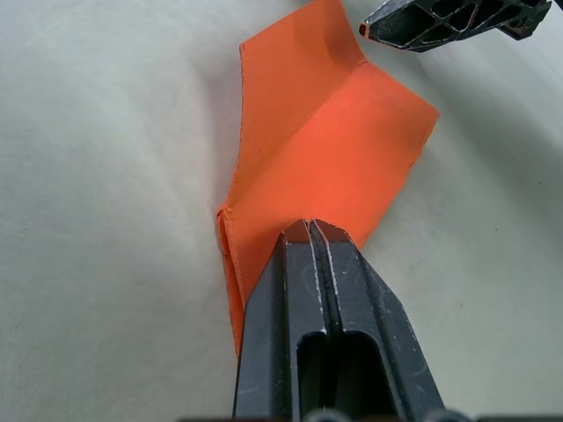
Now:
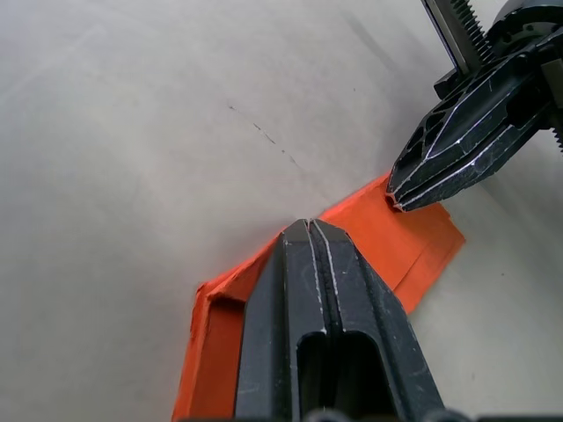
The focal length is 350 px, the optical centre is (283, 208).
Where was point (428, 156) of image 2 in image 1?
moved
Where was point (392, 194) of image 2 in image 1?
moved
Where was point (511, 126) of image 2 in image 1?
moved
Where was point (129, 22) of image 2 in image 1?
out of view
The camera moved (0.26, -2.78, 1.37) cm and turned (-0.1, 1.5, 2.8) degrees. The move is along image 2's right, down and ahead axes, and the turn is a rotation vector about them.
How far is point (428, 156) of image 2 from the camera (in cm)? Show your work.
In image 1: it moved, so can't triangulate
Depth ≈ 12.6 cm
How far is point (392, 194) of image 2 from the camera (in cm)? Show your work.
In image 1: it moved, so can't triangulate
Depth ≈ 13.0 cm
